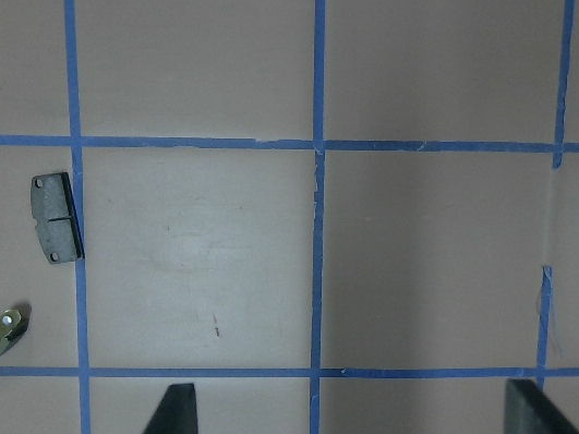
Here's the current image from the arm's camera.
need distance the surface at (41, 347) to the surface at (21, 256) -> My estimate is 9.7 cm.
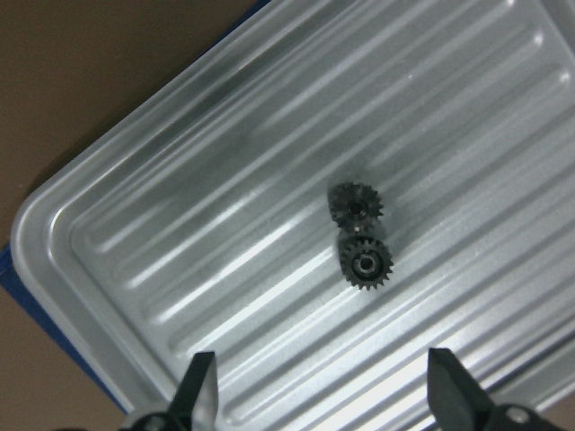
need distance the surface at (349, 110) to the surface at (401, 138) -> My estimate is 2.4 cm.
